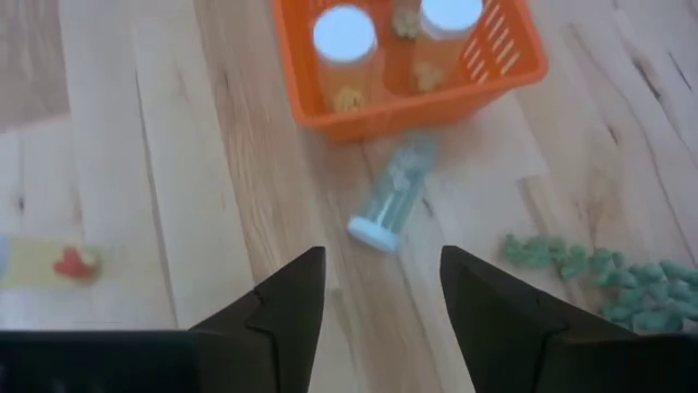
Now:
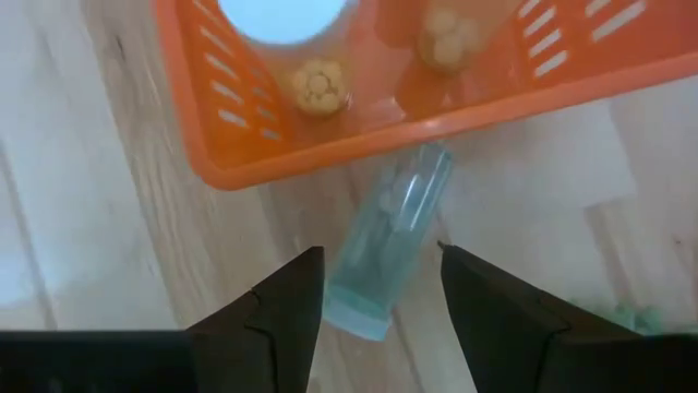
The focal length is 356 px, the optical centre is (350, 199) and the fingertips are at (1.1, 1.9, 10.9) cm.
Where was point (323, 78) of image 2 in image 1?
[352, 98]
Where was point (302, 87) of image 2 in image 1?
[339, 102]
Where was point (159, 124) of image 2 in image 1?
[246, 124]
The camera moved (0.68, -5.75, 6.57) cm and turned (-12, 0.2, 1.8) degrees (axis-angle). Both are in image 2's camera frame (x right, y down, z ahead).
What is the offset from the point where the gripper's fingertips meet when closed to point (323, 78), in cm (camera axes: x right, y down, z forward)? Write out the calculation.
Same point in image 1: (352, 98)
Lens distortion: small
Corrected for the turn = (352, 98) rotated by (12, -0.2, -1.8) degrees = (346, 11)
Disparity in y = 11 - 78 = -67 px
Pixels from centre = 11 - 199 = -188 px
Depth = (focal length * move down - pixels from centre * move ahead) / disparity = (356 * (-5.75) - (-188) * 6.57) / (-67) = (-2047 - (-1235.16)) / (-67) = -811.84 / (-67) = 12.1 cm
Right of the camera = (x - centre x) * depth / focal length = (323 - 350) * 12.1 / 356 = -0.9 cm
Down from the camera = (y - centre y) * depth / focal length = (78 - 199) * 12.1 / 356 = -4.1 cm
Offset = (right, down, depth) - fingertips = (-0.9, -4.1, 12.1) - (1.1, 1.9, 10.9) = (-2.0, -6.0, 1.2) cm
Between the fingers? no
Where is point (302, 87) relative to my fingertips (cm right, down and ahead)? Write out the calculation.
Same point in image 1: (339, 102)
Lens distortion: small
Corrected for the turn = (339, 102) rotated by (12, -0.2, -1.8) degrees = (332, 16)
Disparity in y = 16 - 87 = -71 px
Pixels from centre = 16 - 199 = -183 px
Depth = (focal length * move down - pixels from centre * move ahead) / disparity = (356 * (-5.75) - (-183) * 6.57) / (-71) = (-2047 - (-1202.31)) / (-71) = -844.69 / (-71) = 11.9 cm
Right of the camera = (x - centre x) * depth / focal length = (302 - 350) * 11.9 / 356 = -1.6 cm
Down from the camera = (y - centre y) * depth / focal length = (87 - 199) * 11.9 / 356 = -3.7 cm
Offset = (right, down, depth) - fingertips = (-1.6, -3.7, 11.9) - (1.1, 1.9, 10.9) = (-2.7, -5.6, 1.0) cm
Between the fingers? no
